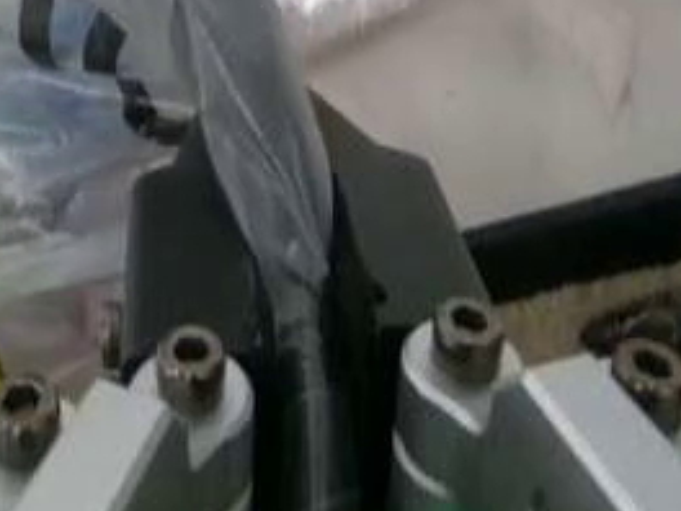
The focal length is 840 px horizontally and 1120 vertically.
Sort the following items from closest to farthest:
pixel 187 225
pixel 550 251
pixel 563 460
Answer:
pixel 563 460 < pixel 187 225 < pixel 550 251

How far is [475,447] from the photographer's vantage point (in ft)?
0.31

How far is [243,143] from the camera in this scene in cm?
11.5

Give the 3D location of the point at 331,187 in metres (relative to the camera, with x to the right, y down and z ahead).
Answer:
(-0.002, -0.007, 0.119)

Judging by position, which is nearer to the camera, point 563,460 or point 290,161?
point 563,460

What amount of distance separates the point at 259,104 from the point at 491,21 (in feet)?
1.26

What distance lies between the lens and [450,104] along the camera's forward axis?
516 millimetres

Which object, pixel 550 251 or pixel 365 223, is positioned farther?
pixel 550 251

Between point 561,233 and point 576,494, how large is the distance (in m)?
0.49

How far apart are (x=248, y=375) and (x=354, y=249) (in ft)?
0.07

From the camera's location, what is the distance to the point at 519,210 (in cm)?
56.1

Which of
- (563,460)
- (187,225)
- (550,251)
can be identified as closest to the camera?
(563,460)

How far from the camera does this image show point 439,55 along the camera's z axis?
495mm

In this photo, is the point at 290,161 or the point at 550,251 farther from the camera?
the point at 550,251

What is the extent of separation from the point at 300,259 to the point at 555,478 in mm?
41

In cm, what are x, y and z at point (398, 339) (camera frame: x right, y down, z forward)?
(0.6, 0.7, 10.2)

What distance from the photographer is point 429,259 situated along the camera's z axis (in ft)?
0.37

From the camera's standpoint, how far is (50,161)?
14.8cm

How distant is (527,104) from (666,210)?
0.10 m

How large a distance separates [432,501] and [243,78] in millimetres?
48

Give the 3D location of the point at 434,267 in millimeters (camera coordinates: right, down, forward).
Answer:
(11, 1, 111)

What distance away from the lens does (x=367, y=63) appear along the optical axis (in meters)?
0.50

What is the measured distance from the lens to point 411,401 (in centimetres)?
9.7
